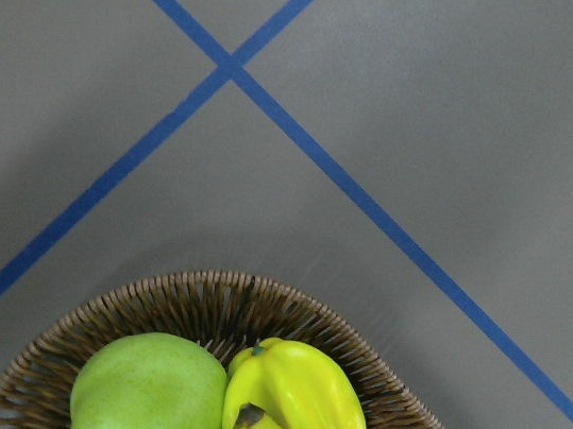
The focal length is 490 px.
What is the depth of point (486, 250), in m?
0.325
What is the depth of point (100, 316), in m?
0.252
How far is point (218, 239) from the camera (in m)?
0.293
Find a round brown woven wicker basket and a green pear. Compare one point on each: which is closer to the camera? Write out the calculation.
Round brown woven wicker basket: pixel (225, 311), depth ≈ 27.6 cm
Green pear: pixel (147, 397), depth ≈ 21.4 cm
Comparison: 21.4 < 27.6
Closer to the camera: green pear
